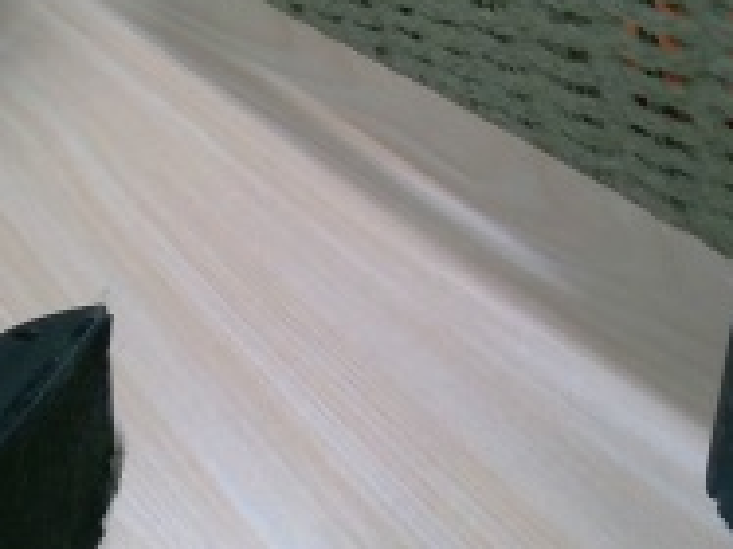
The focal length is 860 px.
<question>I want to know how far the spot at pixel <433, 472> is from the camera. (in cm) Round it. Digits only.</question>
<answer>23</answer>
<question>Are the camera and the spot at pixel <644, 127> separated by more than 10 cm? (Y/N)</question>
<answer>Y</answer>
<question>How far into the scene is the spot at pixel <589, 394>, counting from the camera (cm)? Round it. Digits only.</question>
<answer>22</answer>
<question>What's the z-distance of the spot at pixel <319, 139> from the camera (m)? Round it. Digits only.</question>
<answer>0.31</answer>
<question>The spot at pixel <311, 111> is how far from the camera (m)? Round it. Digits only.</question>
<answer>0.32</answer>
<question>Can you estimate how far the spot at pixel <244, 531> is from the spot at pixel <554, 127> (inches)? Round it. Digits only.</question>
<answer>6</answer>
